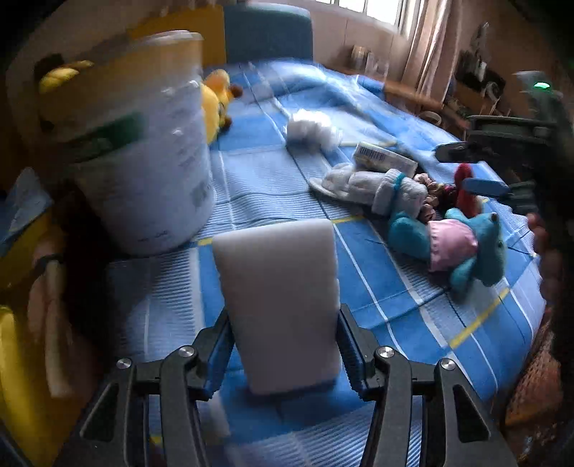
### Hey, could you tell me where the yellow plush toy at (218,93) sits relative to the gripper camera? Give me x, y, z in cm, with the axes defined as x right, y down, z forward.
(-9.1, -21.5, 23.5)

